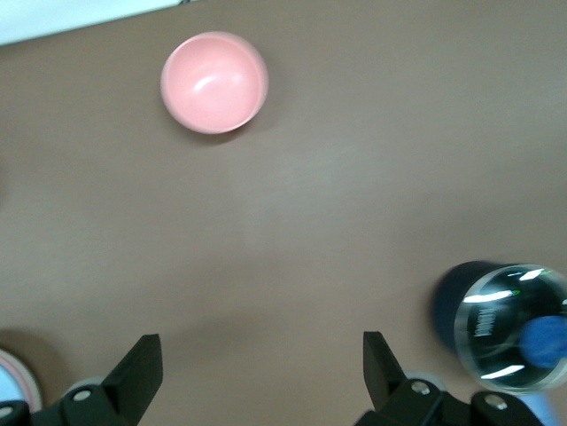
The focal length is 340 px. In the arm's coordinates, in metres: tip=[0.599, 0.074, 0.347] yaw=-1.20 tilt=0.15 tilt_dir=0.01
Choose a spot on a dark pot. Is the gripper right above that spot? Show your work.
Dark pot: pixel (507, 327)
Where the gripper would land: (264, 260)
Error right in the image: about 0.306 m
Error up in the image: about -0.082 m
Image right, in the arm's axes = (cos(yaw), sin(yaw)) = (cos(-1.20), sin(-1.20)) = (0.362, -0.932)
Image up, in the arm's axes = (-sin(yaw), cos(yaw)) = (0.932, 0.362)
Move = error right * image right + error up * image up = 0.306 * (0.362, -0.932) + (-0.082) * (0.932, 0.362) = (0.034, -0.315) m
Target = tip + move = (0.599, 0.074) + (0.034, -0.315) = (0.633, -0.241) m
Distance to move = sqrt(0.034^2 + (-0.315)^2) = 0.317 m
Lined up (within 0.02 m)? 0.317 >= 0.02, so no
